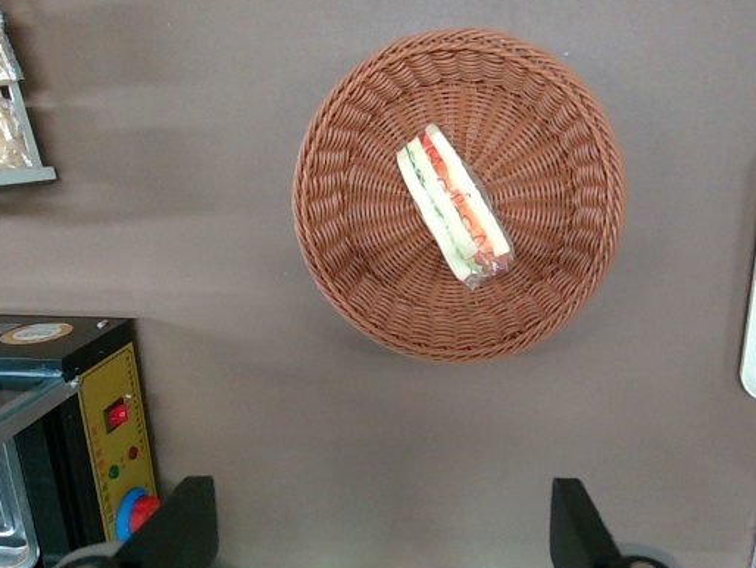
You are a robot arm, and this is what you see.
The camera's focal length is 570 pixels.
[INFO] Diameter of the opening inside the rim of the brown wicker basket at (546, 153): 27.4 centimeters
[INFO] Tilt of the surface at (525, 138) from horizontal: 6°
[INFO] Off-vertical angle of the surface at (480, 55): 27°
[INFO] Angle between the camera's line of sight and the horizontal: 73°
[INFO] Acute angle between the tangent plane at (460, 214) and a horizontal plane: 40°
